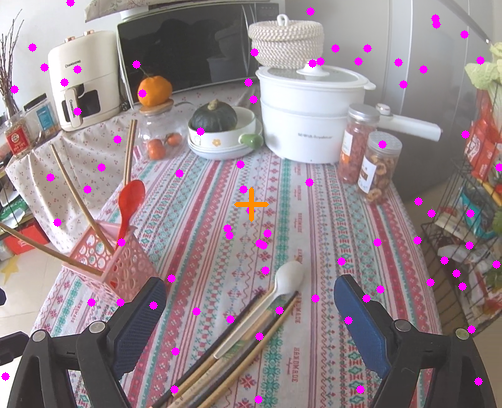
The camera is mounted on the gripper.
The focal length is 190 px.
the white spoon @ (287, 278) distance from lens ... 27.1 centimetres
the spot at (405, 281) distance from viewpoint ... 26.1 centimetres
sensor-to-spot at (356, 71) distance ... 55.1 centimetres
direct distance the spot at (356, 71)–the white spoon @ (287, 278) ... 63.2 centimetres
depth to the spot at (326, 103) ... 36.1 centimetres
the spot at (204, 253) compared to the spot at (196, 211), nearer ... the spot at (204, 253)
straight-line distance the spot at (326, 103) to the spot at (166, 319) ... 41.4 centimetres
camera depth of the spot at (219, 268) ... 31.2 centimetres
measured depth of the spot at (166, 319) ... 25.3 centimetres
